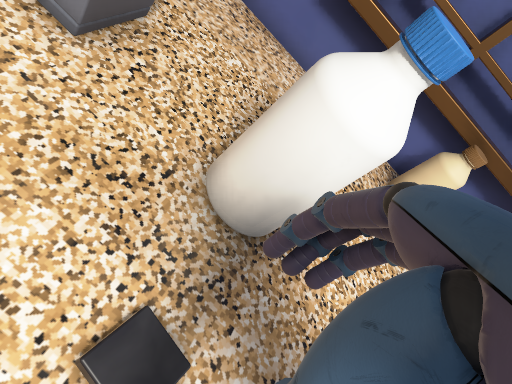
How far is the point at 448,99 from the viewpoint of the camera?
20.15 inches

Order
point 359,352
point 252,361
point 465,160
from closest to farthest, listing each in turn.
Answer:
point 359,352, point 252,361, point 465,160

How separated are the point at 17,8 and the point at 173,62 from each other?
145mm

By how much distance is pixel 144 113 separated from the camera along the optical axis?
0.33 metres

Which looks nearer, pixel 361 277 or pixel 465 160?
pixel 361 277

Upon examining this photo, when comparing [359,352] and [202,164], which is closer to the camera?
[359,352]

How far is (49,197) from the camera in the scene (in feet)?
0.78

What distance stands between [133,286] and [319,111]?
173mm

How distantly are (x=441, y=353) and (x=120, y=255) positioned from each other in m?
0.22

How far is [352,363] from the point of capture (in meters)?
0.08

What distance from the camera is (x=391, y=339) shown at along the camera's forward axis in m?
0.08

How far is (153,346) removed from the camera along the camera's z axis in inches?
8.70

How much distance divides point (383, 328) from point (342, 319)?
0.040ft

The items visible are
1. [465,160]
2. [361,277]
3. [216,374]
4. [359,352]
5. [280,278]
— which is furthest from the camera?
[465,160]

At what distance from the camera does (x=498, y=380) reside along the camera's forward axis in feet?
0.21

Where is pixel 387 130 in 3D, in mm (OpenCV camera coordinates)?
(86, -40, 231)

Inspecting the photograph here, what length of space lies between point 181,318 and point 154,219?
78 millimetres

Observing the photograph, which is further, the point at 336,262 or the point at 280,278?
the point at 280,278

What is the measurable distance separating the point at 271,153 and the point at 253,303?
0.13m

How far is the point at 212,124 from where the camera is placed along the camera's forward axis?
15.02 inches

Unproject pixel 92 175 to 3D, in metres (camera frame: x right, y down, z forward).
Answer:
(-0.122, -0.012, 0.264)

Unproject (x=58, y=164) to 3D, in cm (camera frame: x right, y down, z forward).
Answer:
(-14.0, -2.0, 25.1)

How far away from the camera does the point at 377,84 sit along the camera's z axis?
225 millimetres
